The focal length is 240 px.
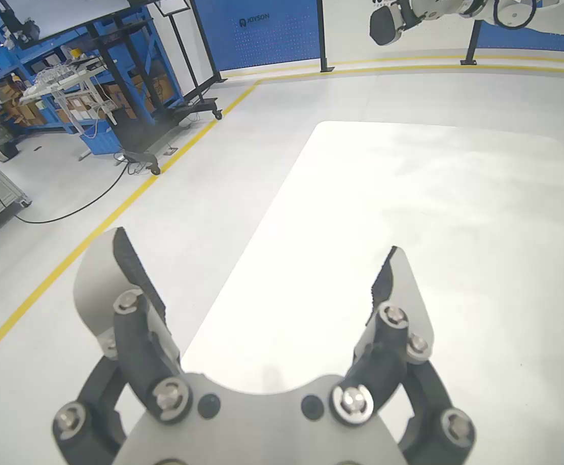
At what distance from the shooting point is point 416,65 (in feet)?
8.299

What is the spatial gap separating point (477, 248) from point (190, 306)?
1.054 meters

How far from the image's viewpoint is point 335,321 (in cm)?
34.7

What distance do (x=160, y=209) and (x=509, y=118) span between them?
248.6 cm

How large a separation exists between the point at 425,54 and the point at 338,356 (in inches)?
127.84

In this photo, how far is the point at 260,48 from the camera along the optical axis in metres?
2.957

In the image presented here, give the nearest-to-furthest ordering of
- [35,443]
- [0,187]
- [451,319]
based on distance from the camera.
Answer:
1. [451,319]
2. [35,443]
3. [0,187]

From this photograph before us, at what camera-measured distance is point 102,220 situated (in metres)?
1.652

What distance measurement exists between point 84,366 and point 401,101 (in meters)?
2.743

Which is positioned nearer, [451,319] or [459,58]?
[451,319]

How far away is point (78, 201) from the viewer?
6.314 feet

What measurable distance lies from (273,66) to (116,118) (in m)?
2.145

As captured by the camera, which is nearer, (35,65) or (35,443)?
(35,443)

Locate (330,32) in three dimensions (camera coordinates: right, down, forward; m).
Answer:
(0.528, -2.165, 2.599)

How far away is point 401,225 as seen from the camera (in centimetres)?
45.2

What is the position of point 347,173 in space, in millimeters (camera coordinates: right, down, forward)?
(149, -135, 571)

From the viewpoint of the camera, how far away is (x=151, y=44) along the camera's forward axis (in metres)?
2.381

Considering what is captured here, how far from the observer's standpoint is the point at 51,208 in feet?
6.343

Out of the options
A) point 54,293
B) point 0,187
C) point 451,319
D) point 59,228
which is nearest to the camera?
point 451,319

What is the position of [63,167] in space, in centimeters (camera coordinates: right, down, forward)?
(-251.1, -75.2, 251.3)

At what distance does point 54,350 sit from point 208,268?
32.86 inches

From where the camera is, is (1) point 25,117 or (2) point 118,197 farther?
(1) point 25,117

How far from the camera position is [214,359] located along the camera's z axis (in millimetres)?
328
